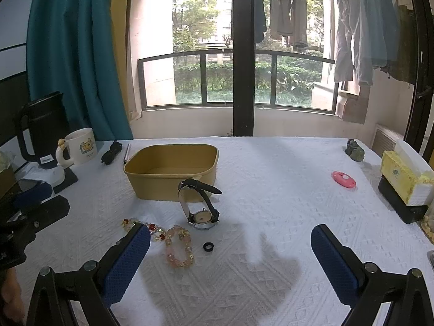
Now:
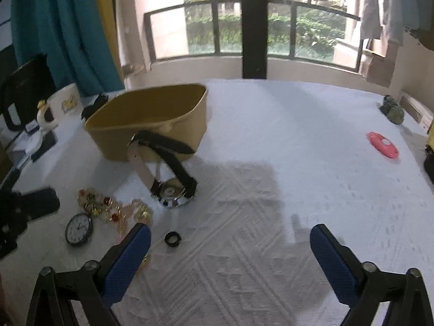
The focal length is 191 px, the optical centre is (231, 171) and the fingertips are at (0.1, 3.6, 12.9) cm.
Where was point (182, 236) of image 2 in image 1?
[214, 244]
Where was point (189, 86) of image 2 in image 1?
[205, 146]
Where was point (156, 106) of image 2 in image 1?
[175, 159]
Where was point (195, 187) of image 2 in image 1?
[218, 215]
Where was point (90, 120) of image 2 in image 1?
[126, 166]
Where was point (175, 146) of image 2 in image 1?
[211, 190]
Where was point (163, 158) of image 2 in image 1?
[203, 197]
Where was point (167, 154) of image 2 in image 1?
[204, 195]
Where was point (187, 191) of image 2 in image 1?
[213, 218]
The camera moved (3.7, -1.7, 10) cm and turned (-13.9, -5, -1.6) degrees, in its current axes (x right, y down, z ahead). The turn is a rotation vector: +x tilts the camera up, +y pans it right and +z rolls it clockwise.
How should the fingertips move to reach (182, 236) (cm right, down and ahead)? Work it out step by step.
Same point in image 1: (214, 244)
Lens distortion: too large to triangulate
Estimated depth ≈ 14.3 cm
Right of the camera ≈ -3.9 cm
Down from the camera ≈ 5.2 cm
From the fingertips = (right, down, depth) - fingertips = (-3.9, 5.2, 14.3) - (0.1, 3.6, 12.9) = (-4.0, 1.6, 1.4) cm
Between the fingers? no
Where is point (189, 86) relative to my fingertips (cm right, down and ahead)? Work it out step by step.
Same point in image 1: (205, 146)
Lens distortion: too large to triangulate
Estimated depth ≈ 24.0 cm
Right of the camera ≈ -5.7 cm
Down from the camera ≈ -11.7 cm
From the fingertips = (right, down, depth) - fingertips = (-5.7, -11.7, 24.0) - (0.1, 3.6, 12.9) = (-5.8, -15.3, 11.1) cm
Between the fingers? no
